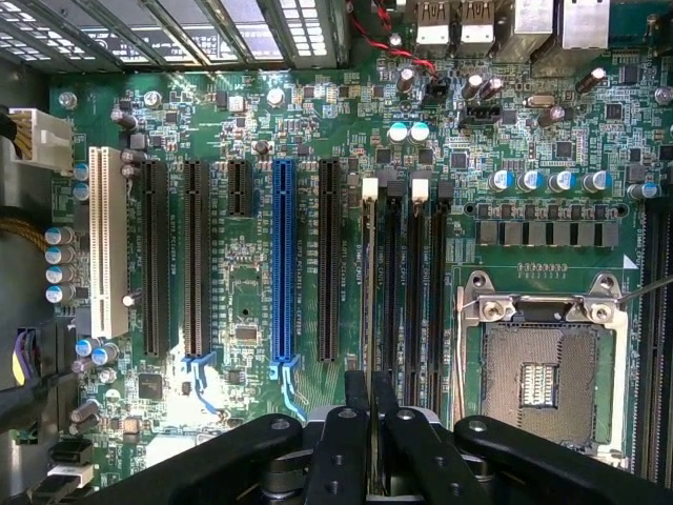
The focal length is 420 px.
* **distance camera to pixel (453,37):** 178 mm
* **the open processor socket at (536,375) to pixel (289,374) dist:** 111 mm
* **the open processor socket at (536,375) z-depth:** 186 mm
* **which nearer pixel (200,470) vs pixel (289,374):** Pixel (200,470)
* **measured depth of pixel (285,150):** 190 mm
* **estimated depth of pixel (415,107):** 186 mm
* **real distance pixel (285,150) to pixel (200,470):** 142 mm
